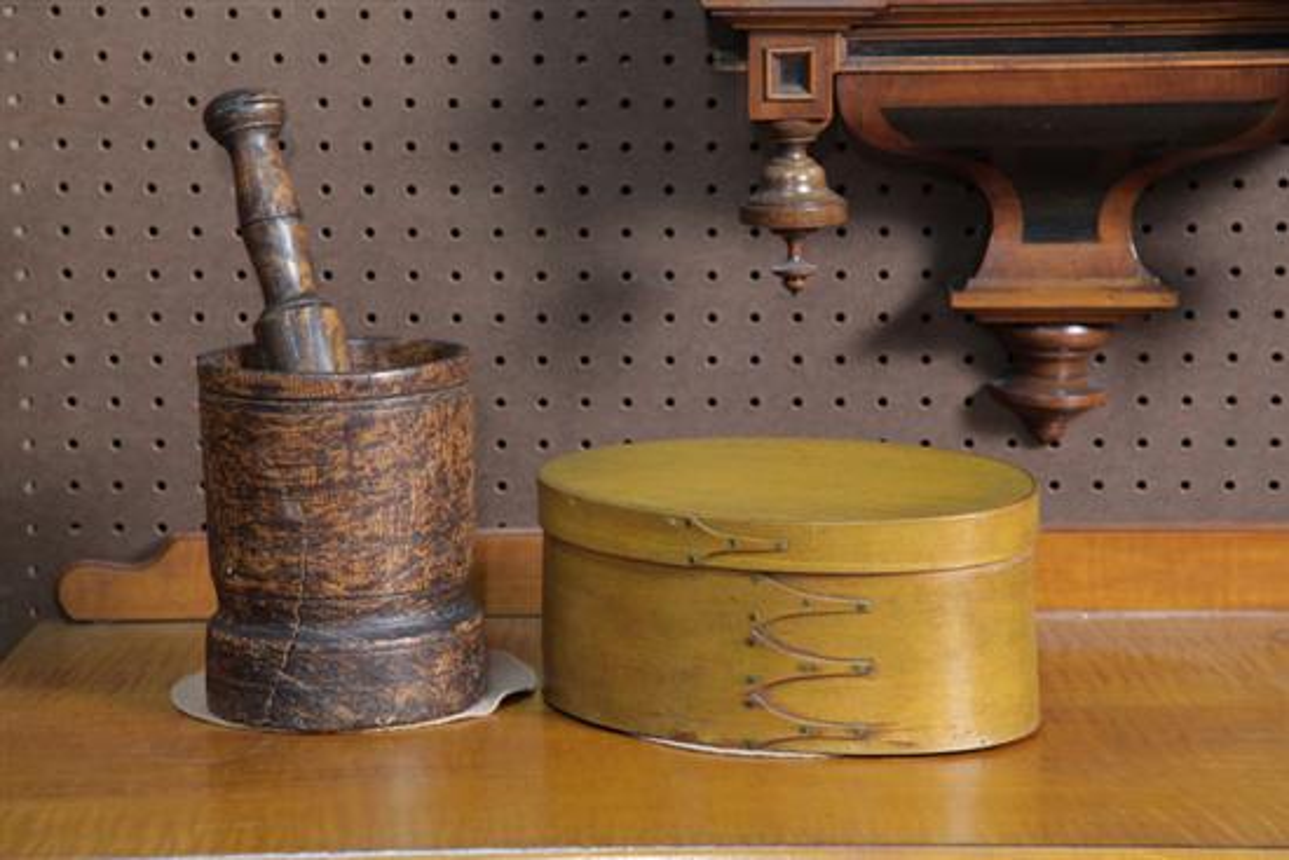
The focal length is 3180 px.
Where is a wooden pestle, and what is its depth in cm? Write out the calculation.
Location: (277, 237)
Endpoints: (237, 90), (312, 371)
Apparent size = sqrt((312 - 237)**2 + (371 - 90)**2) = 291 px
True size ~ 17.2 cm
Depth = focal length * true size / apparent size = 3180 * 17.2 / 291 = 188.0 cm
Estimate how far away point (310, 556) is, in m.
1.841
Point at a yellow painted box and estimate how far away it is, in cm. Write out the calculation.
Location: (793, 594)
Endpoints: (544, 579), (1032, 612)
Apparent size = sqrt((1032 - 544)**2 + (612 - 579)**2) = 489 px
True size ~ 28.0 cm
Depth = focal length * true size / apparent size = 3180 * 28.0 / 489 = 182.1 cm
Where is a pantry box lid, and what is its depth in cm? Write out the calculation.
Location: (790, 504)
Endpoints: (542, 495), (1034, 514)
Apparent size = sqrt((1034 - 542)**2 + (514 - 495)**2) = 492 px
True size ~ 28.6 cm
Depth = focal length * true size / apparent size = 3180 * 28.6 / 492 = 184.9 cm
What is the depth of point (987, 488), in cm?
187.6
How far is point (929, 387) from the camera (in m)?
2.135
